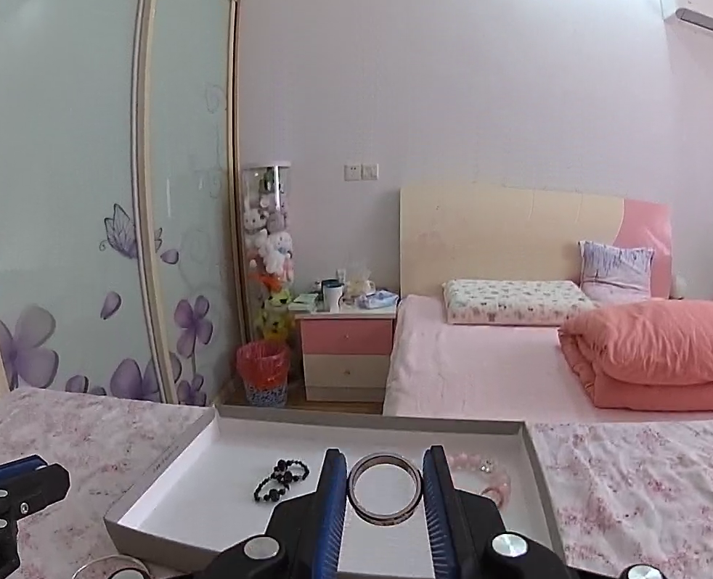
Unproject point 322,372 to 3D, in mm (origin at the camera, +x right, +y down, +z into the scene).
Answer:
(-167, 396, 2126)

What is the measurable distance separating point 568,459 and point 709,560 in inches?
7.17

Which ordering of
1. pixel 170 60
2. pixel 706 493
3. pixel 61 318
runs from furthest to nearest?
pixel 170 60 → pixel 61 318 → pixel 706 493

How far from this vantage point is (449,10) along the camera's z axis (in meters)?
2.044

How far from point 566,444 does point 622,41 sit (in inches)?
99.27

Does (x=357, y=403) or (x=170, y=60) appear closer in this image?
(x=170, y=60)

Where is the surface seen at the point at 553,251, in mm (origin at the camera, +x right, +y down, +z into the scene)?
(991, -215, 2120)

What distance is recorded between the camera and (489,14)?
2015 mm

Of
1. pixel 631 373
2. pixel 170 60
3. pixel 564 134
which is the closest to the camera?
pixel 631 373

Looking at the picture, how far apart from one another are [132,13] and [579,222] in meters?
2.249

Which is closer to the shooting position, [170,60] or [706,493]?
[706,493]

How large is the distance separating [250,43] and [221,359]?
175.5cm

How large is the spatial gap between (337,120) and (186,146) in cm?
80.2

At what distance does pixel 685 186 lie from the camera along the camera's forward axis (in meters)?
2.006

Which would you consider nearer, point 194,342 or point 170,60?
point 170,60

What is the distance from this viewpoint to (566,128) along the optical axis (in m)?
2.076

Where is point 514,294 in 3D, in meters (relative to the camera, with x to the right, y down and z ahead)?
(0.699, 0.014, 1.911)

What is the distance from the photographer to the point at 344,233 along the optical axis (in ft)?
7.719

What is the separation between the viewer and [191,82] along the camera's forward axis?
6.017ft

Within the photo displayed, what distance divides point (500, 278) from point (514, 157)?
64.1 cm

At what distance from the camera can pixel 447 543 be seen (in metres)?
0.076

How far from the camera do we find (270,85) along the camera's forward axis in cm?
225.5

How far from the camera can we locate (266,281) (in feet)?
7.379
